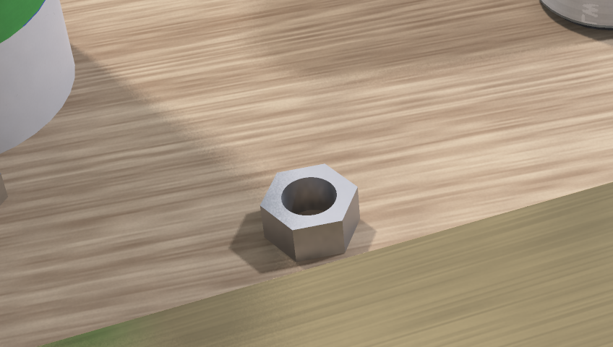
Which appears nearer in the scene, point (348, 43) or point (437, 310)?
point (437, 310)

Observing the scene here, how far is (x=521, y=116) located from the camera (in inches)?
18.51

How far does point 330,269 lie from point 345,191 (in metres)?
0.03

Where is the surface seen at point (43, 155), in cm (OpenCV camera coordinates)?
(-8.6, -0.6, 47.5)

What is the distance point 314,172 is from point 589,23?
4.79 inches

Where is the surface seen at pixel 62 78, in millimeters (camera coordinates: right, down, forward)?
(-82, -32, 490)

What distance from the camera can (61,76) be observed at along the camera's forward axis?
49.0 cm

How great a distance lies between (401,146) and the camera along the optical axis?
464 millimetres

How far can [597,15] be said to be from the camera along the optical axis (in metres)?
0.49

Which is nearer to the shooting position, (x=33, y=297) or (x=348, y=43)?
(x=33, y=297)

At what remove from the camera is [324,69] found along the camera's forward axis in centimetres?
49.7

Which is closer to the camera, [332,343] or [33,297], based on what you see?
[332,343]

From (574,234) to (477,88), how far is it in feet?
0.28

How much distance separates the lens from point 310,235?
42.3 cm

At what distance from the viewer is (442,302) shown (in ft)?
1.30

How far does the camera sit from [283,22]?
519 millimetres

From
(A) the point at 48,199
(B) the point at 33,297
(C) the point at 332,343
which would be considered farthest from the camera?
(A) the point at 48,199

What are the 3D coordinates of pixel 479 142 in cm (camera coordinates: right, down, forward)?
(5.5, -1.0, 46.3)

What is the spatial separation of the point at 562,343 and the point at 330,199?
9.0 cm

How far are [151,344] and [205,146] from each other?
0.10 metres

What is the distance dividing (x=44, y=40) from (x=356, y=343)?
6.20 inches

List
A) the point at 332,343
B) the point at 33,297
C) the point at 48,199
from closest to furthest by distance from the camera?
the point at 332,343 → the point at 33,297 → the point at 48,199

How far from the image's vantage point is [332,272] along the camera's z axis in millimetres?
409
